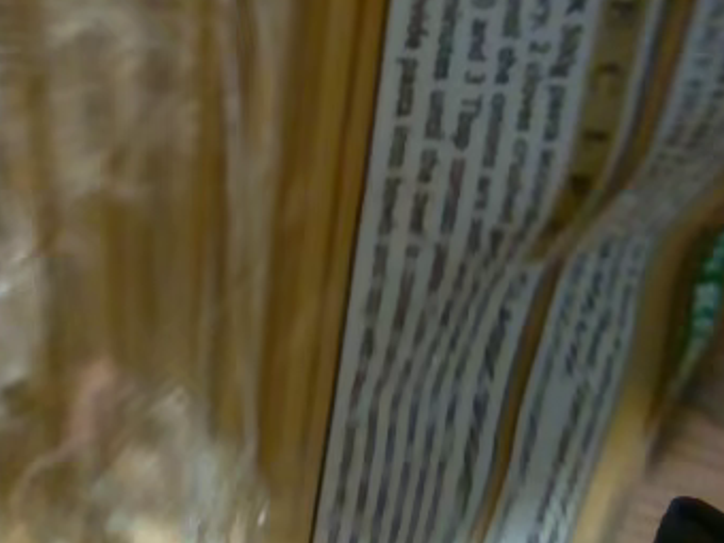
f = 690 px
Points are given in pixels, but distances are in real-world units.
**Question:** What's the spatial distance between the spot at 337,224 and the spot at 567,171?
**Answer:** 28 millimeters

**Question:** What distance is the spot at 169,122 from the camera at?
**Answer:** 80 millimeters

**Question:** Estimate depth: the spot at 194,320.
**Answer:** 88 millimeters

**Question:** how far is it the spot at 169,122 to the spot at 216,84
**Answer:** 7 millimeters

